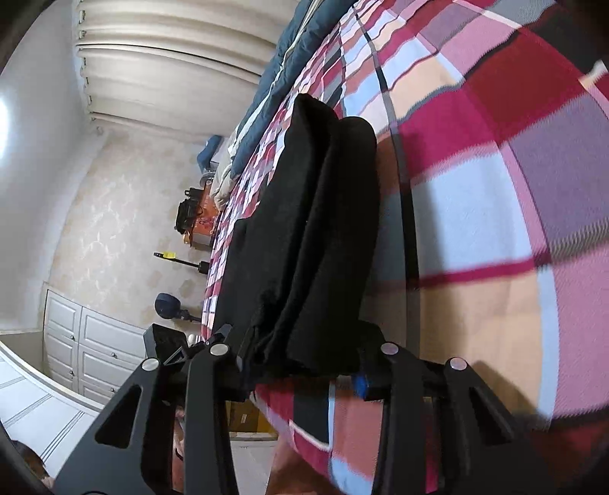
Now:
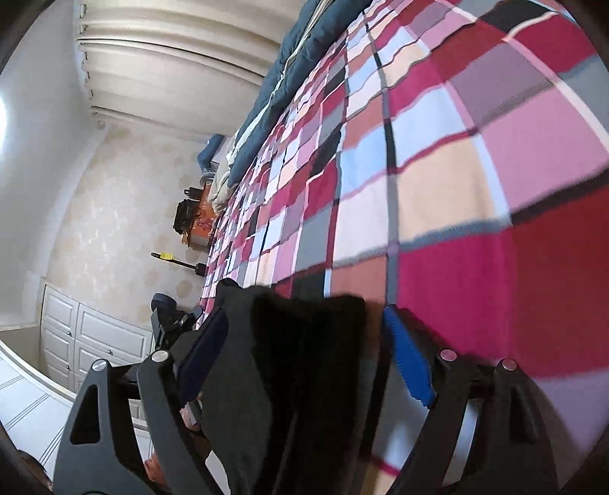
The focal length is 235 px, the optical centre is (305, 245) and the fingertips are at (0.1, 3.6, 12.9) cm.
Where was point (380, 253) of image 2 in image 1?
[384, 132]
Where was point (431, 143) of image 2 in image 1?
[408, 67]
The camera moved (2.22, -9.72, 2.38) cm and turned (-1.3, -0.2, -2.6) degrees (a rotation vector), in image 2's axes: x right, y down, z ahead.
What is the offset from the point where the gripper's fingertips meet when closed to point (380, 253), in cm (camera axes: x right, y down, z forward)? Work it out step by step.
Same point in image 1: (384, 132)
Lens distortion: too large to triangulate
Estimated depth ≈ 14.2 cm
Right of the camera ≈ 4.7 cm
Down from the camera ≈ 0.5 cm
From the fingertips = (right, down, depth) - fingertips = (4.7, 0.5, 14.2) - (0.1, 3.6, 12.9) = (4.6, -3.1, 1.3) cm
Between the fingers? no
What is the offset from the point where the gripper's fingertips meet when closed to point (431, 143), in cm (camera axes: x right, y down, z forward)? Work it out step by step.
Same point in image 1: (408, 67)
Lens distortion: too large to triangulate
Estimated depth ≈ 12.6 cm
Right of the camera ≈ 8.2 cm
Down from the camera ≈ -6.6 cm
From the fingertips = (right, down, depth) - fingertips = (8.2, -6.6, 12.6) - (0.1, 3.6, 12.9) = (8.1, -10.2, -0.3) cm
Between the fingers? no
